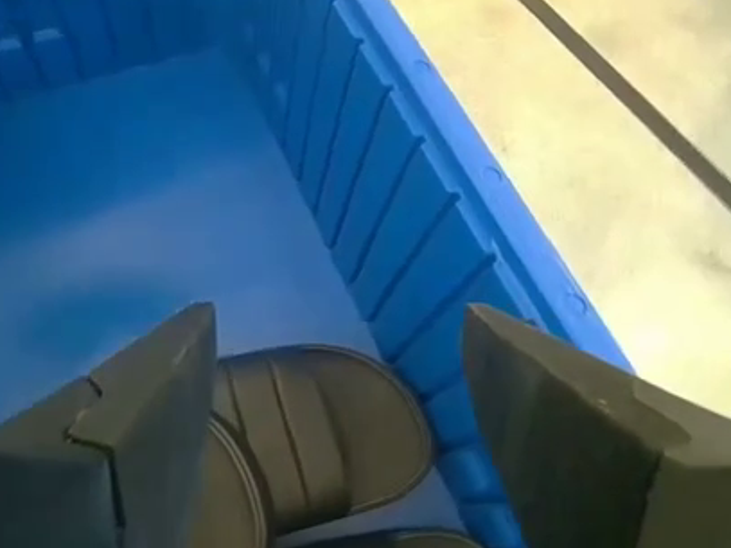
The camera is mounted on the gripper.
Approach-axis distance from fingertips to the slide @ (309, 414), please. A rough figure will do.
18 centimetres
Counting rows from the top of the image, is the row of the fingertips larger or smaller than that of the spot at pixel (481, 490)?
smaller
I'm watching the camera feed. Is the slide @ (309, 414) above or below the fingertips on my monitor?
below
